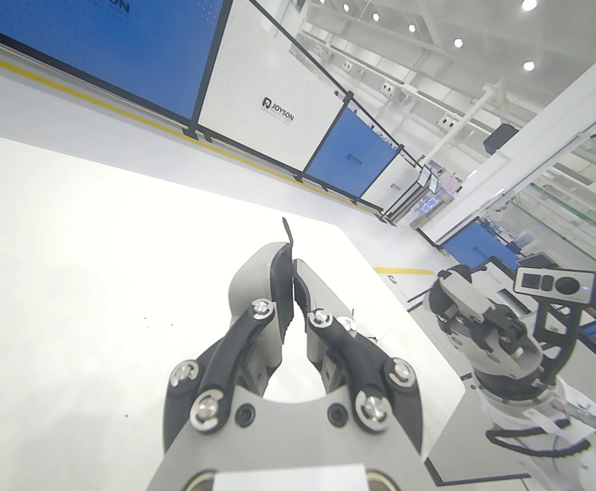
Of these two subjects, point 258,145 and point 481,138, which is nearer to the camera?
point 258,145

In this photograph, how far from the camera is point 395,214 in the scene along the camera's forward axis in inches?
135.71

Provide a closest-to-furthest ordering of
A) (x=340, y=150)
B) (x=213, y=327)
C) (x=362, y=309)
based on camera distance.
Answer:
1. (x=213, y=327)
2. (x=362, y=309)
3. (x=340, y=150)

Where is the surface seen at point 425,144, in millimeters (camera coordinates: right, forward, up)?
(2391, 4297, 1886)

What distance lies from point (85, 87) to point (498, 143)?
4.468 m

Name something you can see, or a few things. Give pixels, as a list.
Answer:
- thin black zip tie strip (287, 231)

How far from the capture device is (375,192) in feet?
10.615

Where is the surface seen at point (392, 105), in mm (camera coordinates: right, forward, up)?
(1916, 4708, 2868)

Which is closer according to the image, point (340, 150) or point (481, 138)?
point (340, 150)

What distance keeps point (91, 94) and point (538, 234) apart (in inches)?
224.01

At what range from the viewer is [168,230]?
1.124 feet

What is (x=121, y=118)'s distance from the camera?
1.502 meters

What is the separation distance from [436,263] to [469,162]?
214.6 centimetres

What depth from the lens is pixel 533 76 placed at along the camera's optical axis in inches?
128.85

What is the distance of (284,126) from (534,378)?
2321 millimetres

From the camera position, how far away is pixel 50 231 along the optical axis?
240mm

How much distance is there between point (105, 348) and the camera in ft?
0.642

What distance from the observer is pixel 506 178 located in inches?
113.05
